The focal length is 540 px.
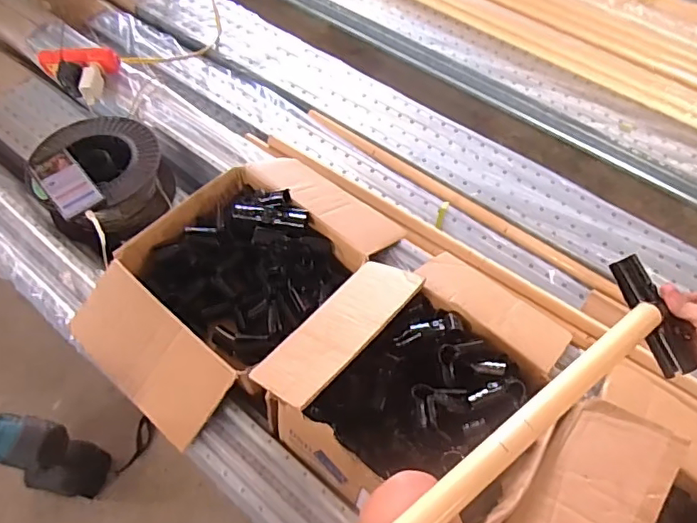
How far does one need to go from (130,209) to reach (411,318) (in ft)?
1.94

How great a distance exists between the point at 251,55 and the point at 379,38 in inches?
13.88

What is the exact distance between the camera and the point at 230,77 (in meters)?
1.35

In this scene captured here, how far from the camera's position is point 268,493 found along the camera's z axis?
2.516 ft

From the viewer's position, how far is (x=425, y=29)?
142.7 centimetres

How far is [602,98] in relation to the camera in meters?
1.26

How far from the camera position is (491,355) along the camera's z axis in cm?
81.5

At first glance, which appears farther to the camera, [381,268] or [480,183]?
[480,183]

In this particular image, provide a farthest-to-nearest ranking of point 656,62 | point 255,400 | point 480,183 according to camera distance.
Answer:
1. point 656,62
2. point 480,183
3. point 255,400

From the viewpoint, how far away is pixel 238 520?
2.752ft

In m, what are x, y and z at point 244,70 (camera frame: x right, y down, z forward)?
(-0.257, -0.476, 1.364)

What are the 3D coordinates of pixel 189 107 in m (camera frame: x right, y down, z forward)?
(-0.342, -0.332, 1.189)

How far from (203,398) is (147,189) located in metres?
0.49

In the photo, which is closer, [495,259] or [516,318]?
[516,318]

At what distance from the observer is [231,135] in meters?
1.16

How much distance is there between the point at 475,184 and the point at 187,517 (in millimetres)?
822

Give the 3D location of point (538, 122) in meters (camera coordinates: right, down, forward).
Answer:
(0.465, -0.340, 1.292)

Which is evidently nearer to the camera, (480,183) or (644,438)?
(644,438)

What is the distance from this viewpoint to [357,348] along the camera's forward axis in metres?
0.72

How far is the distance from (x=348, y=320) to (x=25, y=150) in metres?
0.89

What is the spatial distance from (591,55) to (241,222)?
98.7cm

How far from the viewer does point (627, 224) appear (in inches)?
41.68

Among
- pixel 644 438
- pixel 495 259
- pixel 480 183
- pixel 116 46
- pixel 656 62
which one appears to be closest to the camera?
pixel 644 438
